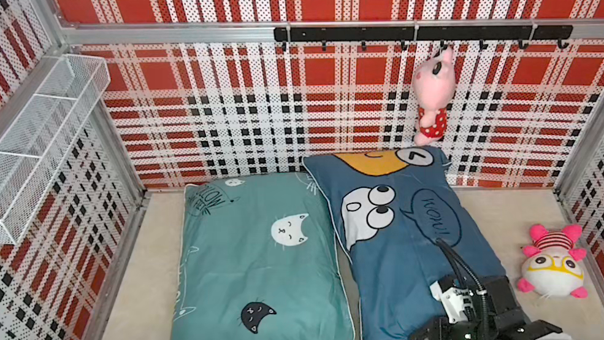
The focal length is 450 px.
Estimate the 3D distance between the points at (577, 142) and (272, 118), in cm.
78.1
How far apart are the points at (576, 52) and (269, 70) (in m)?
0.67
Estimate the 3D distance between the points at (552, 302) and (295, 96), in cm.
74.6
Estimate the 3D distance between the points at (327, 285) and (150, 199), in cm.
59.7
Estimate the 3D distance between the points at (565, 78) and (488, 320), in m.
0.65
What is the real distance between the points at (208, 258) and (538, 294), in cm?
73.9
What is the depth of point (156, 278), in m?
1.07
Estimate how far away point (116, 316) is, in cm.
99.6
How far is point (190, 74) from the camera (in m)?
1.01
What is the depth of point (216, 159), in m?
1.22
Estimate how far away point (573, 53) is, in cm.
97.7
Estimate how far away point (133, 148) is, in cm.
116.2
